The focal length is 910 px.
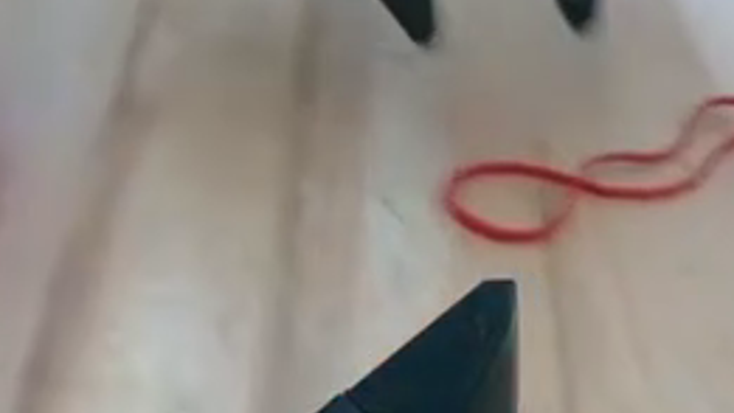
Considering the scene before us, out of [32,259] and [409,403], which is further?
[32,259]

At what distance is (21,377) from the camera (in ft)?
0.698

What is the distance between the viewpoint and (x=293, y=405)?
0.210 meters

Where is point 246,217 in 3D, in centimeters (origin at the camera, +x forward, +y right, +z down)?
(24.7, -2.9, 0.3)

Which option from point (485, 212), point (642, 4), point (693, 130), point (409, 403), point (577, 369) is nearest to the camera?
point (409, 403)

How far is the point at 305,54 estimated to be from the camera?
295 mm

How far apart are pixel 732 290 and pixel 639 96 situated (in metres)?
0.082

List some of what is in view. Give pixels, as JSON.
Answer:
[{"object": "band", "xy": [636, 172]}]

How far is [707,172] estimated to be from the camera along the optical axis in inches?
10.57

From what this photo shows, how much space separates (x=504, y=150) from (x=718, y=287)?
0.075 meters

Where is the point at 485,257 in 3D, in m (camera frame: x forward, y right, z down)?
(0.241, 0.032, 0.013)

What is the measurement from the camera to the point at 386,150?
0.877 ft

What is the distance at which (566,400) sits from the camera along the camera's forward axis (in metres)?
0.212

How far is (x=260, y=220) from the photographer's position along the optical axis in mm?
247

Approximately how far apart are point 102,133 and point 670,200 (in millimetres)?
161

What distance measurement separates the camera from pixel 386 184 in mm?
258

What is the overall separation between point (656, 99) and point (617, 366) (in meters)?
0.111

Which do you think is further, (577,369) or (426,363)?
(577,369)
